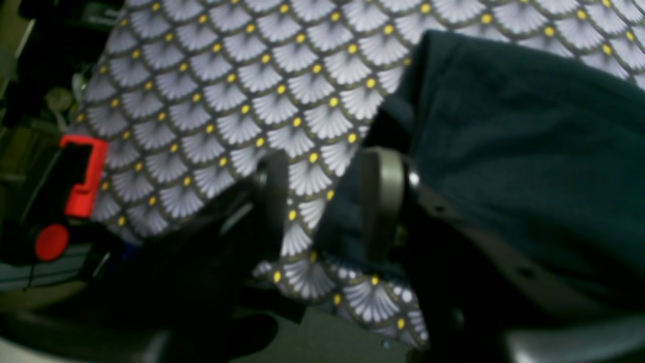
**Question:** Tell me the distance between the camera and the surface at 449,120. Give it in centimeters.
**Answer:** 15.9 cm.

**Question:** Tell me the distance between the camera and the surface at 332,141. Give it in centimeters.
**Answer:** 17.9 cm.

**Question:** Tell me the distance between the camera and the surface at 302,120. Give it in centimeters.
**Answer:** 18.3 cm.

**Question:** Tell me the distance between the camera and the surface at 528,224. Give it in centimeters.
**Answer:** 15.1 cm.

